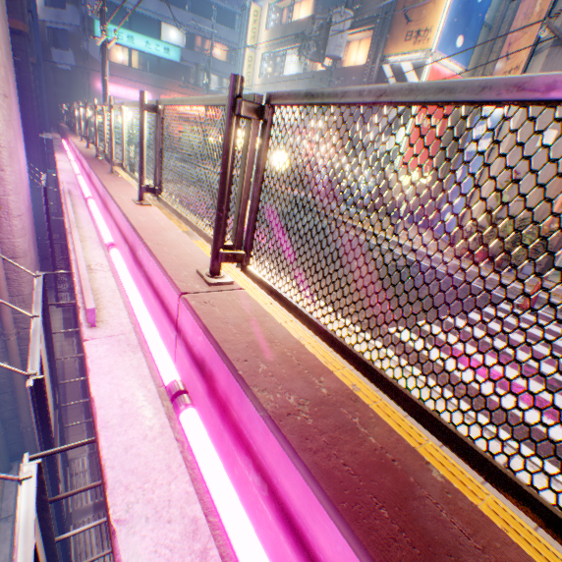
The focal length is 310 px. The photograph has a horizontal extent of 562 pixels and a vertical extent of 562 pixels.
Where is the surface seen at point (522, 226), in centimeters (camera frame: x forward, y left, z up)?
(909, -669, 149)

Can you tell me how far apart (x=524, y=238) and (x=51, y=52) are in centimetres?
3961

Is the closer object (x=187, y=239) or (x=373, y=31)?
(x=187, y=239)

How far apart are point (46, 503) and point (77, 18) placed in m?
38.8

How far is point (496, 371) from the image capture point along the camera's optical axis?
436 cm

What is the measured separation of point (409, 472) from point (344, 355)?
0.55 metres

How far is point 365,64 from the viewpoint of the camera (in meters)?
16.9

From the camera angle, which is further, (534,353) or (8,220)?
(8,220)

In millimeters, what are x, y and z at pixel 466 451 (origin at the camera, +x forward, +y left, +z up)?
(1091, -640, -594)

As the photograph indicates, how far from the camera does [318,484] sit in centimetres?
100

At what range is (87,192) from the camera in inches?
206

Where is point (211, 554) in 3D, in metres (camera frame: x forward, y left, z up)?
(1.39, 0.32, -1.27)

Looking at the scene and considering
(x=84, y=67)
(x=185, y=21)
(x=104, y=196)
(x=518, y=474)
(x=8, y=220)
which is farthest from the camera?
(x=185, y=21)

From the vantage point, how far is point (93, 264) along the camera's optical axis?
398cm

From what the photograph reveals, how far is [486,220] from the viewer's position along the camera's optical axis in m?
9.72

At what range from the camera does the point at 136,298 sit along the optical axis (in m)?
2.31

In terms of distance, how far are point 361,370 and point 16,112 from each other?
8022 millimetres

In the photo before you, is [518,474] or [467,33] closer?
[518,474]

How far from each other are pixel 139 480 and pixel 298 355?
1.10 meters

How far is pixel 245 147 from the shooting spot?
2207 millimetres

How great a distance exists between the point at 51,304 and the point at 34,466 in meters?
3.62

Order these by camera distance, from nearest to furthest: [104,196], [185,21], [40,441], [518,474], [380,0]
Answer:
[518,474]
[40,441]
[104,196]
[380,0]
[185,21]

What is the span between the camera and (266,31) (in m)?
23.9
